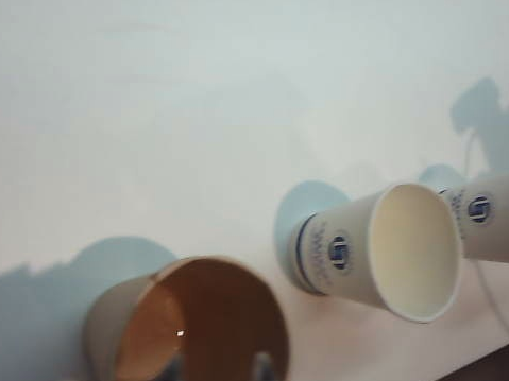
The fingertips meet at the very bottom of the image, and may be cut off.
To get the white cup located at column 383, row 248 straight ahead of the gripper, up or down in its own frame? Down
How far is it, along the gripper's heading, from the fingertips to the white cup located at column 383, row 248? Approximately 164 mm
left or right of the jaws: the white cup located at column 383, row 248 Right
